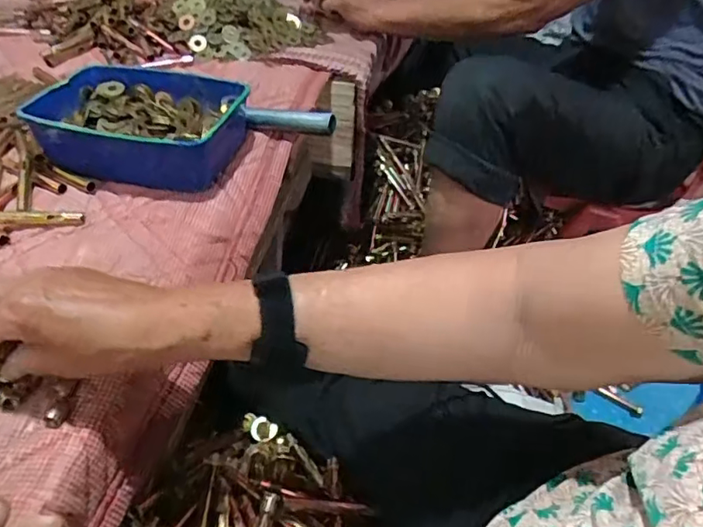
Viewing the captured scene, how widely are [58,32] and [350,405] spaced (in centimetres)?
73.7

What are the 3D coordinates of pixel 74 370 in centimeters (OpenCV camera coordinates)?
(-17.3, 6.7, 34.0)

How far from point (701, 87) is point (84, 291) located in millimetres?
944

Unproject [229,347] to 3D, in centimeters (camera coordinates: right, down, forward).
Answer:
(-7.7, 5.3, 34.4)

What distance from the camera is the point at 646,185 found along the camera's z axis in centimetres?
96.8

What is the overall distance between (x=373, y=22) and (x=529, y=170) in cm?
37.2

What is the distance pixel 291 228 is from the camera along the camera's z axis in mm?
1062

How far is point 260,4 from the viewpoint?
0.877m

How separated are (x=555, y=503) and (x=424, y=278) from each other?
172 millimetres

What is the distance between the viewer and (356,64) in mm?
846

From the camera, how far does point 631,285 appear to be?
0.285 meters

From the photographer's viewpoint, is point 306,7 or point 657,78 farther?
point 306,7

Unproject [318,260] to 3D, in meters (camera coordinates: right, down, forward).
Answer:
(-0.066, -0.007, 1.108)

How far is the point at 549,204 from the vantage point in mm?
1021

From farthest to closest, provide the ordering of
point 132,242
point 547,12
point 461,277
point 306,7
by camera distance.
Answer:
point 306,7, point 547,12, point 132,242, point 461,277

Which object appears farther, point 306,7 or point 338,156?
point 306,7

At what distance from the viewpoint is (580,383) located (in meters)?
0.361

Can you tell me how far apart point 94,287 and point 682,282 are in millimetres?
329

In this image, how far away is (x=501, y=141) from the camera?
787 millimetres

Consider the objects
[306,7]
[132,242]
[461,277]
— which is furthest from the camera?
[306,7]

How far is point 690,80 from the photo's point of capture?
87.3cm

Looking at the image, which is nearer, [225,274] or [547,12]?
[225,274]

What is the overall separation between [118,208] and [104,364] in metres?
0.239
